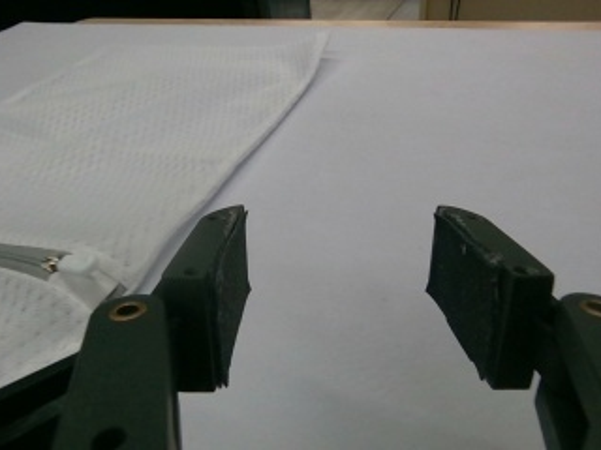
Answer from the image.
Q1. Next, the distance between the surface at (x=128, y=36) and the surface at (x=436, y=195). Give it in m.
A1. 0.482 metres

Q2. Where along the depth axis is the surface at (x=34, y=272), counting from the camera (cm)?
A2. 21.0 centimetres

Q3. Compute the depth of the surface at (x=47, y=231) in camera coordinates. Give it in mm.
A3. 240 millimetres

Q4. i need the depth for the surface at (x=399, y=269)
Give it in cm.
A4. 17.8 centimetres

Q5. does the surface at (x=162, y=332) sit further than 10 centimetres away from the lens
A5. no

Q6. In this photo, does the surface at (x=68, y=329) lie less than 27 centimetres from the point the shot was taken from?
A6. yes

